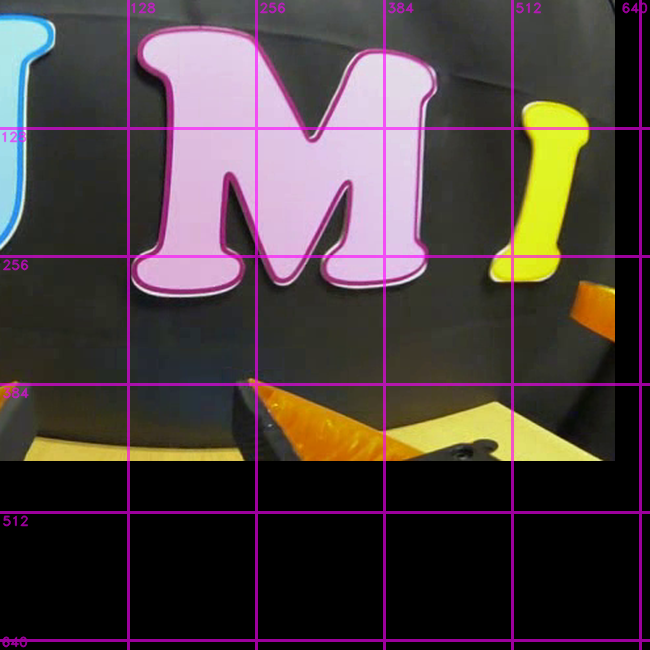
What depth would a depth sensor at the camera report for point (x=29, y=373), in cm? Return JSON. {"estimate_cm": 39.9}
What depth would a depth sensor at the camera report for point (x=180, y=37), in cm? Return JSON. {"estimate_cm": 37.6}
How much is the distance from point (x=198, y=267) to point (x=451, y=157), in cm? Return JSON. {"estimate_cm": 35.4}
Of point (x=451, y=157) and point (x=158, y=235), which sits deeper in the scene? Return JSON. {"estimate": "point (x=451, y=157)"}
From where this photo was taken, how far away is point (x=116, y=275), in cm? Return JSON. {"estimate_cm": 39.4}
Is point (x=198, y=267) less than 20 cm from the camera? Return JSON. {"estimate": false}
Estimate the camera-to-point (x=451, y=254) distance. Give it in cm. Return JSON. {"estimate_cm": 54.0}
